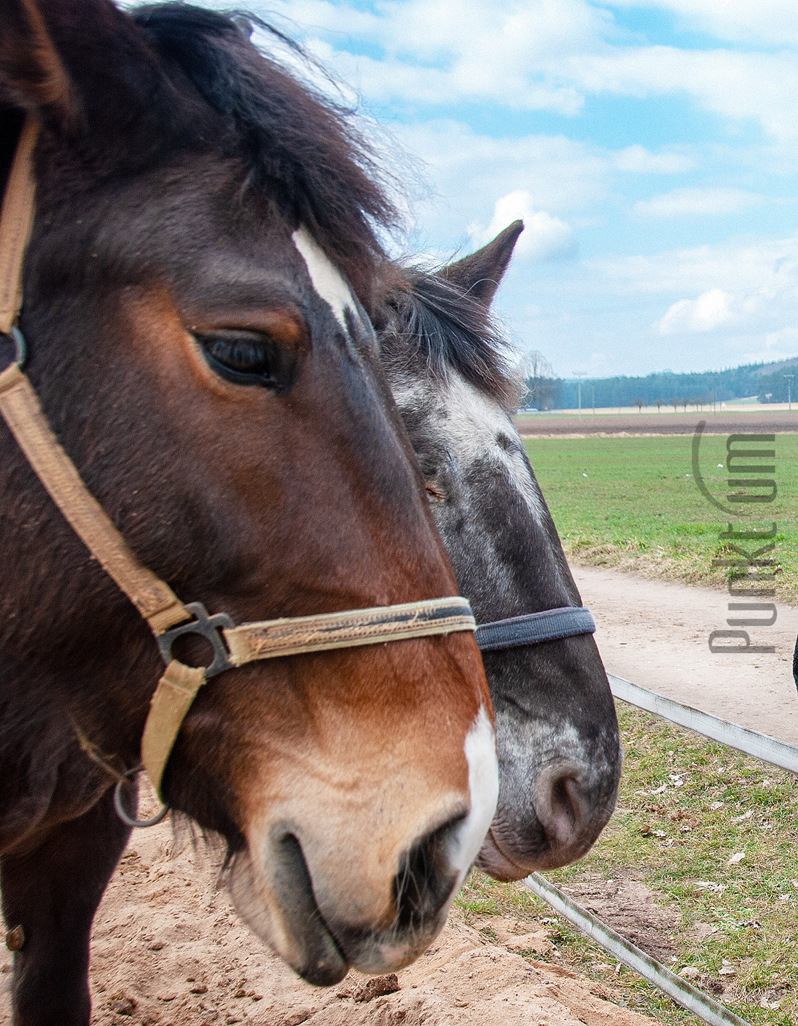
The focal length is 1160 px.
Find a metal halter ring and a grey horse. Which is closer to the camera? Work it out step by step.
Metal halter ring: pixel (203, 631), depth ≈ 68.6 cm
Grey horse: pixel (502, 560), depth ≈ 114.3 cm
Comparison: 68.6 < 114.3
Closer: metal halter ring
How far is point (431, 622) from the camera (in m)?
0.717
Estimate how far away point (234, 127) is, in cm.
73.0
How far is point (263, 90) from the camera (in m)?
0.746
